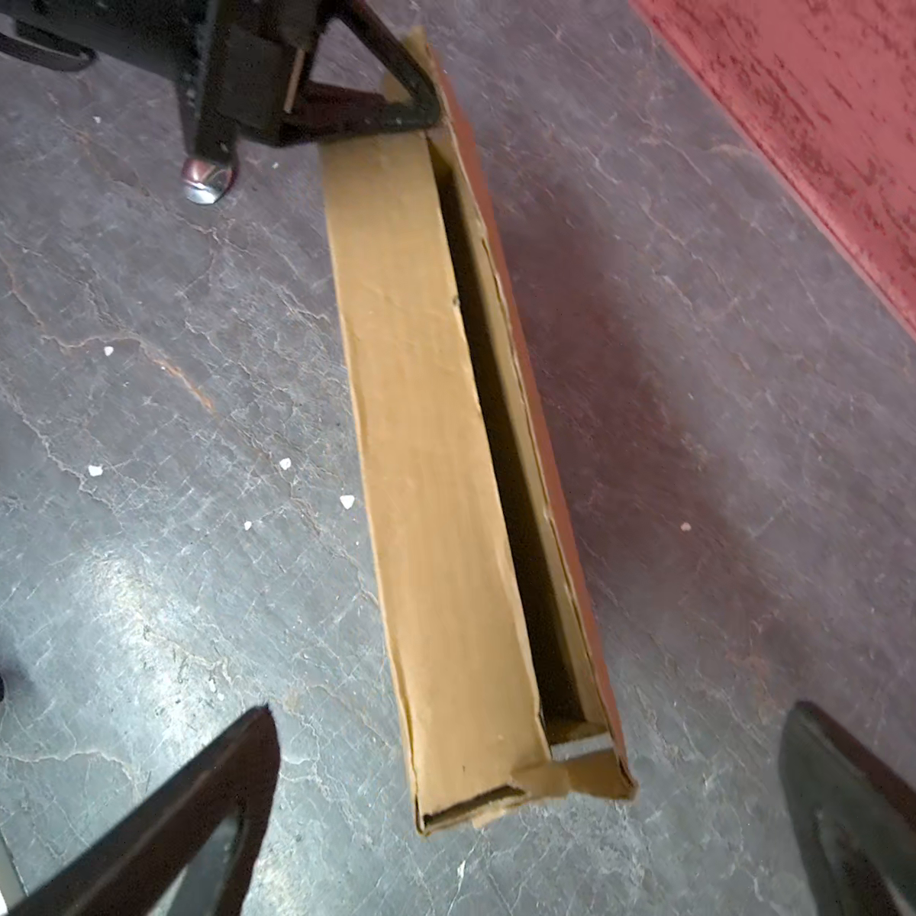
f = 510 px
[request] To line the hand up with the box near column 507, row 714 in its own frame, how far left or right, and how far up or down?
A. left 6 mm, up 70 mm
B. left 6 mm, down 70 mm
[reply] B. left 6 mm, down 70 mm
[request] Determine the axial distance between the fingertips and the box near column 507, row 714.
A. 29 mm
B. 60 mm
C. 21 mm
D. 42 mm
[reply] B. 60 mm
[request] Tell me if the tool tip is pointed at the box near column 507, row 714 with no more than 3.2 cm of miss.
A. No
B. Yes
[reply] A. No
